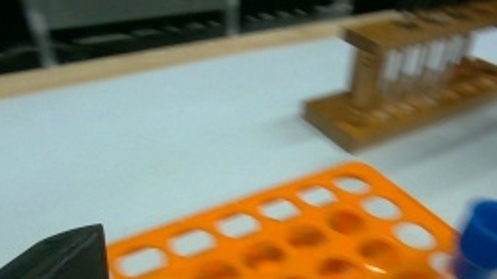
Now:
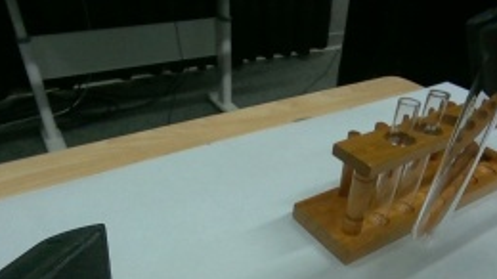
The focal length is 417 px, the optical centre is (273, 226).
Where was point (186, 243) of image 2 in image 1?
[197, 133]
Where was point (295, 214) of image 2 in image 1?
[302, 113]
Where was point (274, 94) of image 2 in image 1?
hidden
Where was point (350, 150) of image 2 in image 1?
[361, 31]
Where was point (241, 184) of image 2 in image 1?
[250, 89]
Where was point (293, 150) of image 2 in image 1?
[301, 64]
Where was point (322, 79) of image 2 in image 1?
hidden
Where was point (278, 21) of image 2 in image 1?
out of view
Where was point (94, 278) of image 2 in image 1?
on the gripper
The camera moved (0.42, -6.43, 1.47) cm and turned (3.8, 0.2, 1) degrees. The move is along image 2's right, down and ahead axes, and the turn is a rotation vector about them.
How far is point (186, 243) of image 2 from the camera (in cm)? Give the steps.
Same point in image 1: (197, 133)
Lens distortion: small
With the camera's turn undone = (197, 133) rotated by (-3.8, -0.2, -1) degrees = (195, 163)
Disparity in y = 163 - 243 = -80 px
Pixels from centre = 163 - 226 = -63 px
Depth = (focal length * move down - pixels from centre * move ahead) / disparity = (417 * (-6.43) - (-63) * 1.47) / (-80) = (-2681.31 - (-92.61)) / (-80) = -2588.7 / (-80) = 32.4 cm
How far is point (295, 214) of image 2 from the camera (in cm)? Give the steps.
Same point in image 1: (302, 113)
Lens distortion: small
With the camera's turn undone = (302, 113) rotated by (-3.8, -0.2, -1) degrees = (298, 142)
Disparity in y = 142 - 214 = -72 px
Pixels from centre = 142 - 226 = -84 px
Depth = (focal length * move down - pixels from centre * move ahead) / disparity = (417 * (-6.43) - (-84) * 1.47) / (-72) = (-2681.31 - (-123.48)) / (-72) = -2557.83 / (-72) = 35.5 cm
